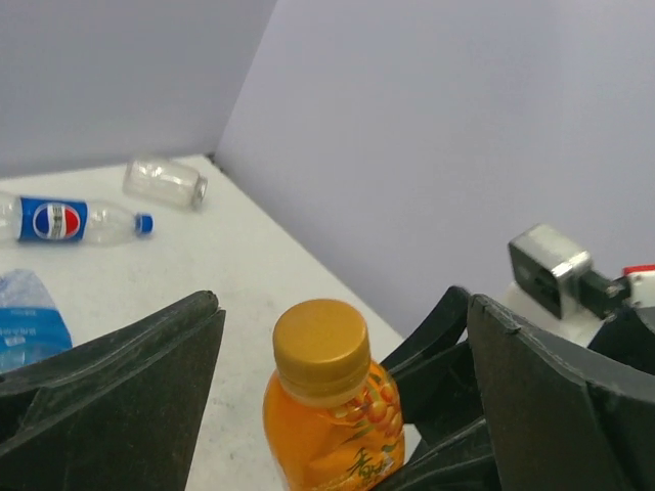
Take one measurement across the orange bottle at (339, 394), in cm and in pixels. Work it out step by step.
Physical size ≈ 6.0 cm
Edge pixels: (264, 403), (396, 388)
Size in pixels = √((396 − 264)² + (403 − 388)²) = 133 px
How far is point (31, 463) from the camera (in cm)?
6.4
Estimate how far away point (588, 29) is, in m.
0.636
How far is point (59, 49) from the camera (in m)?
0.586
